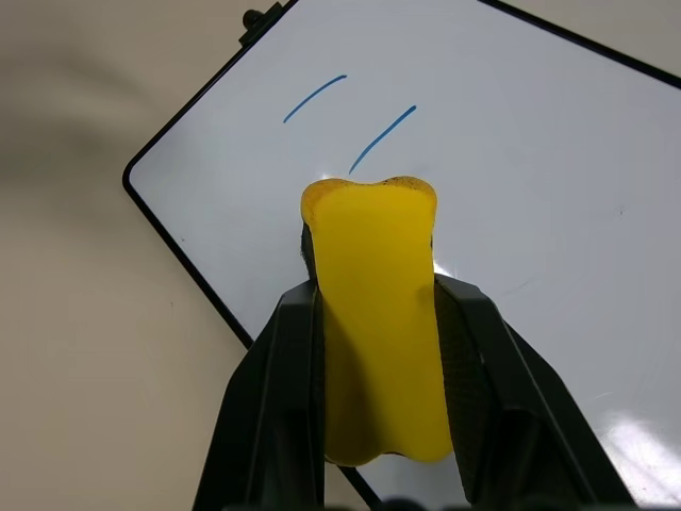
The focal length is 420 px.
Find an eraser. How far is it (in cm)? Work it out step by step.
Pixel: (378, 318)
Opposite edges: (367, 184), (385, 454)
Size in the image = sqrt((385 - 367)^2 + (454 - 184)^2) = 271 px
Real size ≈ 6.1 cm
Depth = focal length * real size / size in the image = 420 * 6.1 / 271 = 9.5 cm
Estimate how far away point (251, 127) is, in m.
0.217
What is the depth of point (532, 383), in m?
0.064
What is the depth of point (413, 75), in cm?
19.8
